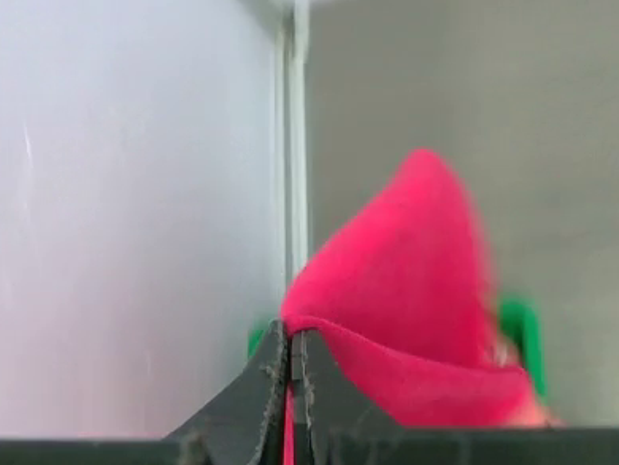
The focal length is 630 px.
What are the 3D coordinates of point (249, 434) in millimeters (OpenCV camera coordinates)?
(-8, 27, 81)

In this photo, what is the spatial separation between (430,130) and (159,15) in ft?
0.903

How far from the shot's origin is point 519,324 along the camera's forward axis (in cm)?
47.9

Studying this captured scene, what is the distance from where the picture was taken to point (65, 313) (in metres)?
0.403

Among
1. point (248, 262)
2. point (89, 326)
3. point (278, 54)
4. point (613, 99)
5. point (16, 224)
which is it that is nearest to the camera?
point (16, 224)

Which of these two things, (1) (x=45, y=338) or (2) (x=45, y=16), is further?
(2) (x=45, y=16)

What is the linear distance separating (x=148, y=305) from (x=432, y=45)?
0.390 meters

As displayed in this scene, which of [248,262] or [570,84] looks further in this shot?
[248,262]

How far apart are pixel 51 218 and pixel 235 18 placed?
1.203 feet

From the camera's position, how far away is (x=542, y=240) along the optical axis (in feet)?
1.785

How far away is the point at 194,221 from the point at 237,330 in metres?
0.117

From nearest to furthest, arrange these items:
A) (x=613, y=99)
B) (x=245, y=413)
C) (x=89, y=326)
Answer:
(x=245, y=413) < (x=89, y=326) < (x=613, y=99)

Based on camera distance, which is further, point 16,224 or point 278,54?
point 278,54

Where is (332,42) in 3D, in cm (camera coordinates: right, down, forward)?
(2.5, -21.1, 70.0)

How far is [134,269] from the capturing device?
1.550 feet

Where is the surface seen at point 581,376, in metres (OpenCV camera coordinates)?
(0.221, 0.117, 0.499)

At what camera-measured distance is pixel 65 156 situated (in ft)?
1.388

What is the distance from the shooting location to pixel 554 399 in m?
0.503

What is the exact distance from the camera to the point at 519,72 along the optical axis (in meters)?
0.599

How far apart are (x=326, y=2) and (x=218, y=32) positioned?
14.6 cm

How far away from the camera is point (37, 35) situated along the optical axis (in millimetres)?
415

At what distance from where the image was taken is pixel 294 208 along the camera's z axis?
65.9 cm

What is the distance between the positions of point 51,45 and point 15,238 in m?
0.141
